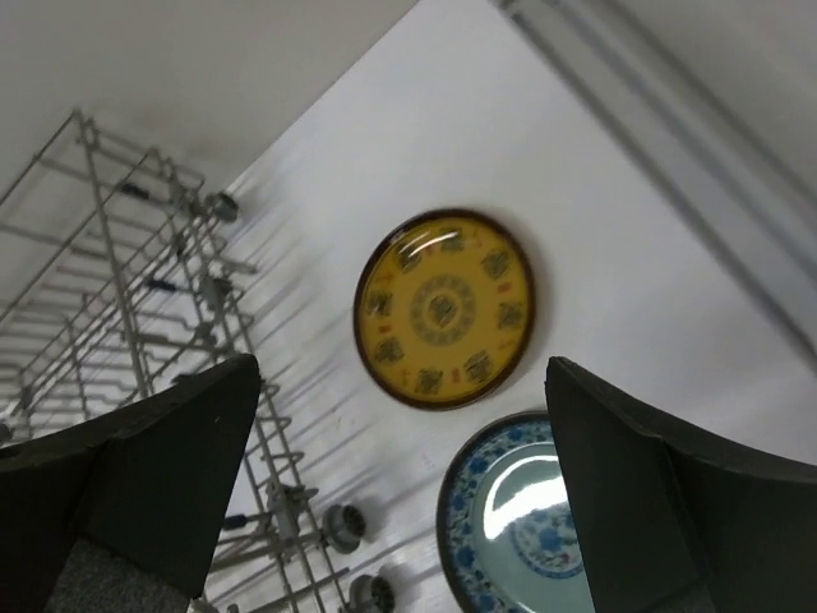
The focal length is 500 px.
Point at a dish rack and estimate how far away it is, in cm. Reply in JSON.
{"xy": [146, 275], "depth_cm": 53.8}
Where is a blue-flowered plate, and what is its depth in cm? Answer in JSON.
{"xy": [506, 530], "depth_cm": 32.6}
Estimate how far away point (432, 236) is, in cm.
39.2
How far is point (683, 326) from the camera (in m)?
0.30
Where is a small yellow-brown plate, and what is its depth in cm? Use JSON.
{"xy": [443, 299], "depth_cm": 38.2}
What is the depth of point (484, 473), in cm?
33.7
